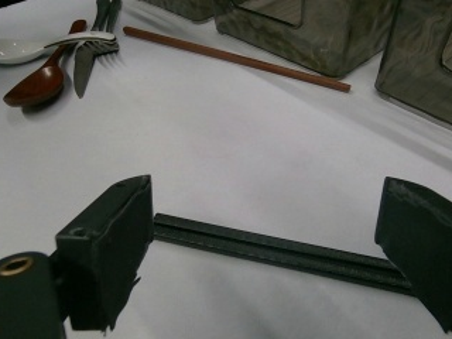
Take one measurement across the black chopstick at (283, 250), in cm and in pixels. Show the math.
True span ≈ 1.2 cm
Opposite edges: (281, 265), (286, 240)
Span in pixels = sqrt((286 - 281)^2 + (265 - 240)^2) = 25 px
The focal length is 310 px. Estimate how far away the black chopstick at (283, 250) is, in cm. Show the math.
Distance from the camera = focal length * true span / span in pixels = 310 * 1.2 / 25 = 14.9 cm
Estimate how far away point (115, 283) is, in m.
0.07
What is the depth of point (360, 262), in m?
0.13
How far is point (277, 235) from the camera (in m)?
0.15
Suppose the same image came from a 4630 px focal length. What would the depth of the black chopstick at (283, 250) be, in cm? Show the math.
Distance from the camera = focal length * true span / span in pixels = 4630 * 1.2 / 25 = 222.2 cm
